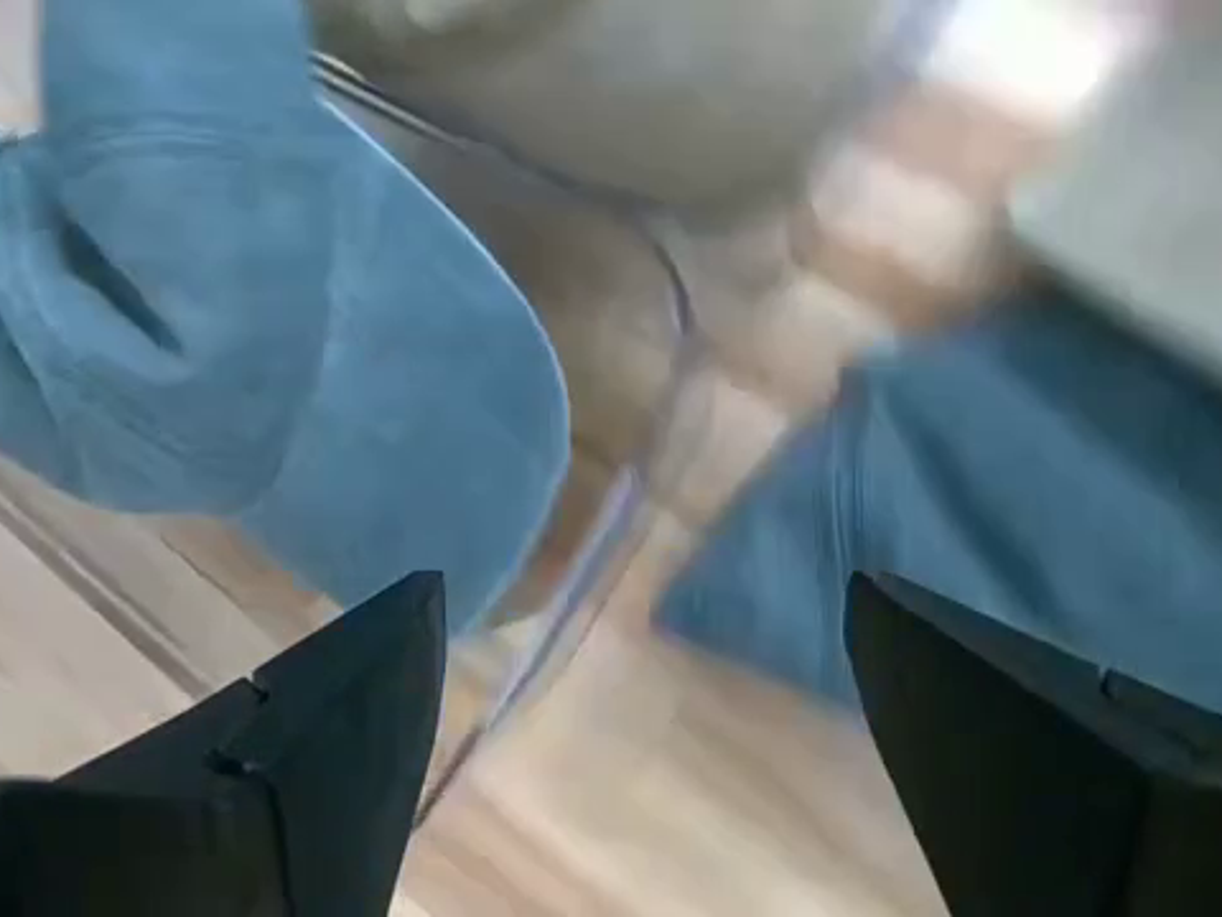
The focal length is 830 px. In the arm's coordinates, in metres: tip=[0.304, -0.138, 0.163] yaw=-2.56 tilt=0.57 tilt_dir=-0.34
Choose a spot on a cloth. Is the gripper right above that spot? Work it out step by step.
Cloth: pixel (1029, 469)
Going straight down, the gripper lands at: (764, 567)
Offset right in the image: about 0.059 m
Offset up in the image: about 0.022 m
Image right, in the arm's axes = (cos(yaw), sin(yaw)) = (cos(-2.56), sin(-2.56)) = (-0.836, -0.549)
Image up, in the arm's axes = (-sin(yaw), cos(yaw)) = (0.549, -0.836)
Move = offset right * image right + offset up * image up = 0.059 * (-0.836, -0.549) + 0.022 * (0.549, -0.836) = (-0.037, -0.051) m
Goal = tip + move = (0.304, -0.138) + (-0.037, -0.051) = (0.267, -0.189) m
Distance to move = sqrt((-0.037)^2 + (-0.051)^2) = 0.063 m
Lined up (within 0.02 m)? 0.063 >= 0.02, so no
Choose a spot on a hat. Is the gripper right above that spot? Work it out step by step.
Hat: pixel (90, 342)
Going straight down, the gripper lands at: (764, 567)
Offset right in the image: about -0.173 m
Offset up in the image: about 0.060 m
Image right, in the arm's axes = (cos(yaw), sin(yaw)) = (cos(-2.56), sin(-2.56)) = (-0.836, -0.549)
Image up, in the arm's axes = (-sin(yaw), cos(yaw)) = (0.549, -0.836)
Move = offset right * image right + offset up * image up = -0.173 * (-0.836, -0.549) + 0.060 * (0.549, -0.836) = (0.178, 0.045) m
Goal = tip + move = (0.304, -0.138) + (0.178, 0.045) = (0.482, -0.093) m
Distance to move = sqrt(0.178^2 + 0.045^2) = 0.184 m
Lined up (within 0.02 m)? 0.184 >= 0.02, so no
